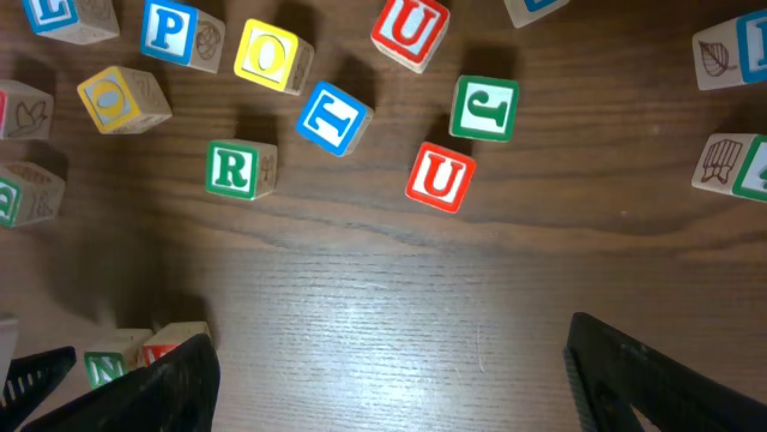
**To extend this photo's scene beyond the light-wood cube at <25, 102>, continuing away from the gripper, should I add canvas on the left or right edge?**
Left

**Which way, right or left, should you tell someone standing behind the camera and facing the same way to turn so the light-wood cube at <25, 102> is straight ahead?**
Left

